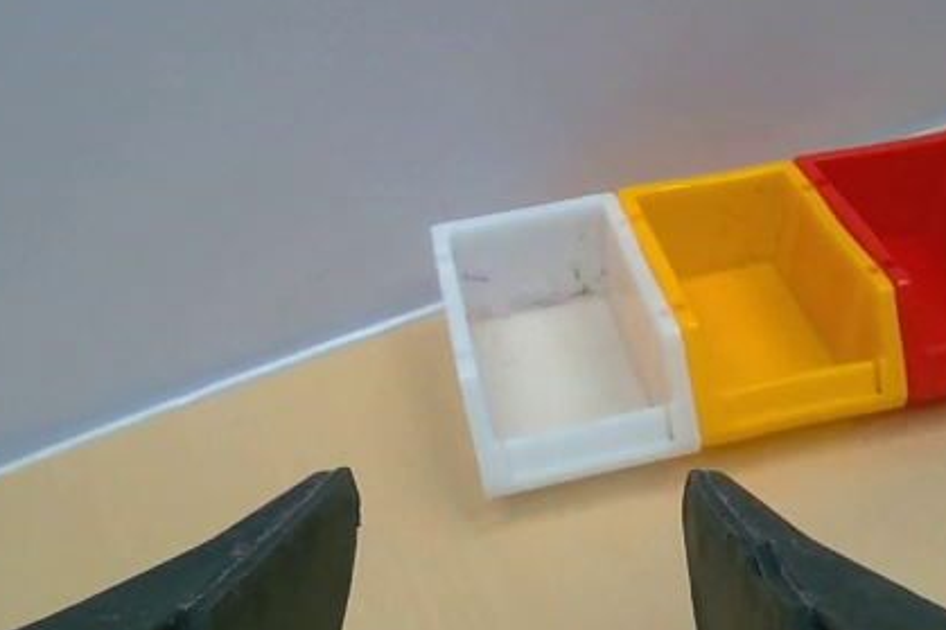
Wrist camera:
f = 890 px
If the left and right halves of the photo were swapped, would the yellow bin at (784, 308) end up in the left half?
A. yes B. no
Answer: A
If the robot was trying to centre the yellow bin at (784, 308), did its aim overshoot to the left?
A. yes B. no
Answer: A
